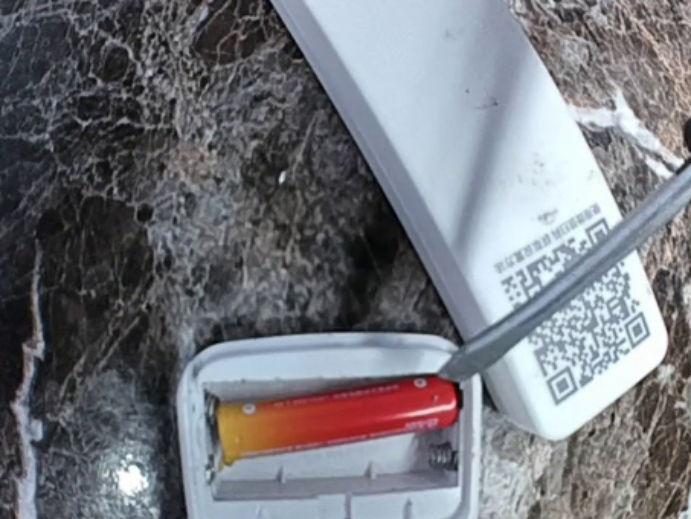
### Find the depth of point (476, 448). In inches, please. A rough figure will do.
3

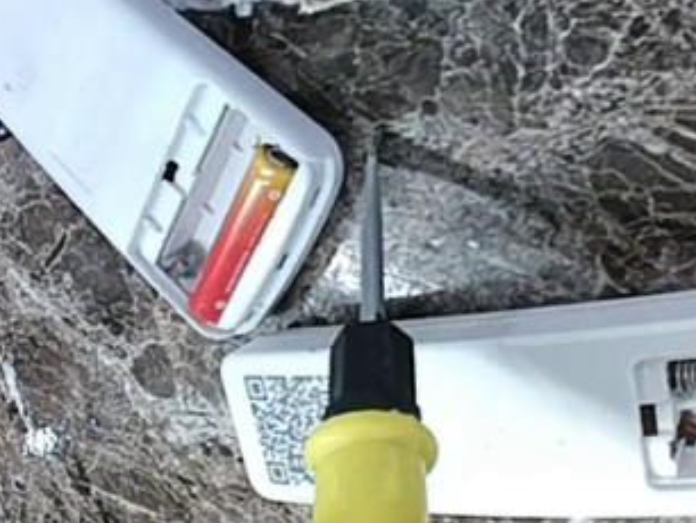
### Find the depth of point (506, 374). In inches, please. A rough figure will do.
5

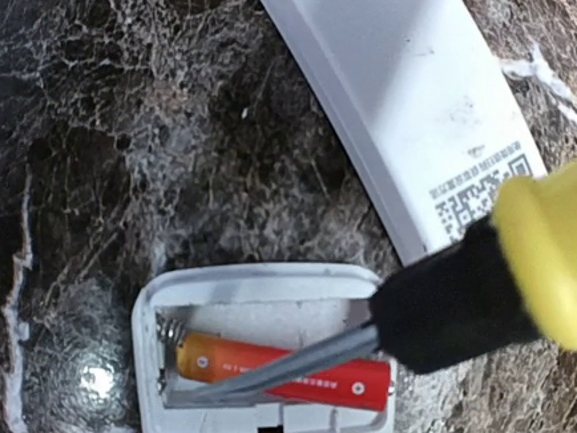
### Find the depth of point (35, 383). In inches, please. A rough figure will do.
4

